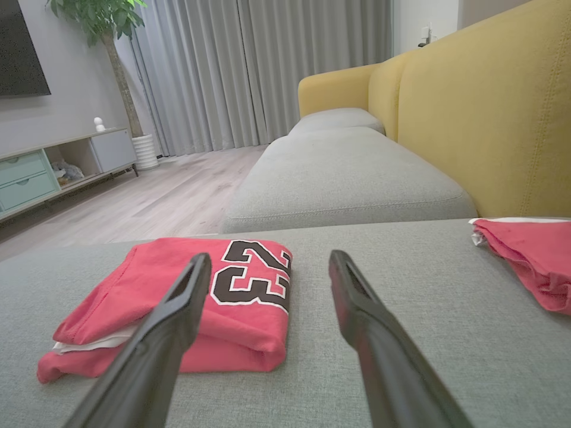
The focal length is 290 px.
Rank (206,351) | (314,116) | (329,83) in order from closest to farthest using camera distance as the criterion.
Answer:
(206,351)
(314,116)
(329,83)

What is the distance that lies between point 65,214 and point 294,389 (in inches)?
98.34

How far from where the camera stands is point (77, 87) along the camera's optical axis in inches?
106.93

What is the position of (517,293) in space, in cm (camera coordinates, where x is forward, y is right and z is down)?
(26.0, 20.3, 7.0)

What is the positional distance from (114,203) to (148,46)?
7.943 feet

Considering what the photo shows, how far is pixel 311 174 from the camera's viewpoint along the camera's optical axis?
756 millimetres

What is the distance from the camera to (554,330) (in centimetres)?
21.8

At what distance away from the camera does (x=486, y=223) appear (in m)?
0.33

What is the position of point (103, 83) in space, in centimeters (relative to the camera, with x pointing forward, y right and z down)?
(303.9, -192.0, -138.0)

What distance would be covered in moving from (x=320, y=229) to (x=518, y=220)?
23.5 cm

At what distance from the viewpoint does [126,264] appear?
1.032ft

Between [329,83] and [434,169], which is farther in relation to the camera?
[329,83]

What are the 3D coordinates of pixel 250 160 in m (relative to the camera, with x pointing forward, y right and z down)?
(2.926, -0.346, -0.523)

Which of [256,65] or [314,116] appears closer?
[314,116]

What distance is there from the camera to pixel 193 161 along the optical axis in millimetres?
3330

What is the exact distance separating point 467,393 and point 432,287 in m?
0.11

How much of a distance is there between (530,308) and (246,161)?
2839mm

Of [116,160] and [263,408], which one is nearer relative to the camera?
[263,408]

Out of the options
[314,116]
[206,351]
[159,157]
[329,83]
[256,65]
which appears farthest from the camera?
[159,157]

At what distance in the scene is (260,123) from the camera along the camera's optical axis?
146.48 inches

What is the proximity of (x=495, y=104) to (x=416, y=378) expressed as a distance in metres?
0.68

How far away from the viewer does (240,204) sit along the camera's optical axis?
27.16 inches

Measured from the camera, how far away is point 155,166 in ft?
11.04
